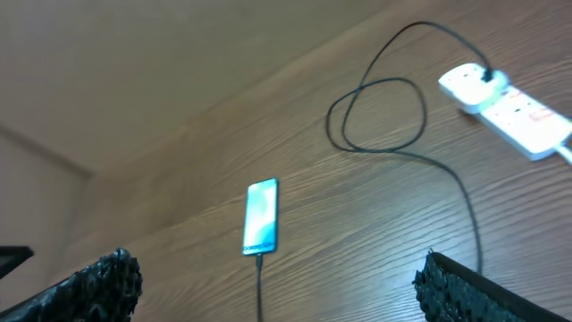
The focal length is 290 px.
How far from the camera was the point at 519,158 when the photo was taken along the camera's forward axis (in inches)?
16.44

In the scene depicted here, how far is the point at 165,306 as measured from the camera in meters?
0.611

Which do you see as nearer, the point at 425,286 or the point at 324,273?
the point at 425,286

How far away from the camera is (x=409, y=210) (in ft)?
1.509

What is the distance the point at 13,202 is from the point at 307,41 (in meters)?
1.032

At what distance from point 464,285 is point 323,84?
26.74 inches

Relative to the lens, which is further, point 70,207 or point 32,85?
point 70,207

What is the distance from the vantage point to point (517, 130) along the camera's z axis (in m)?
0.417

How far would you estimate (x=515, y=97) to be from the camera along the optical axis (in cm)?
44.1

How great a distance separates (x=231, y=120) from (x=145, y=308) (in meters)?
0.509

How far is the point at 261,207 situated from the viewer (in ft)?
1.991

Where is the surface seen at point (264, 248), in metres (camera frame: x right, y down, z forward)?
(-0.035, 0.168, 0.551)

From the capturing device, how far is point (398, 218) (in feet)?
1.522

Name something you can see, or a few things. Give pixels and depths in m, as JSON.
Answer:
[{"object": "white socket", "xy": [500, 98], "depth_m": 0.446}]

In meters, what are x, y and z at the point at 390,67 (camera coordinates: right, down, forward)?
(0.234, -0.202, 0.634)

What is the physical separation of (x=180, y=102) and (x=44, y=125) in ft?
1.507

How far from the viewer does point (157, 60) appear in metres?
0.798

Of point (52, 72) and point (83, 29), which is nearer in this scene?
point (83, 29)
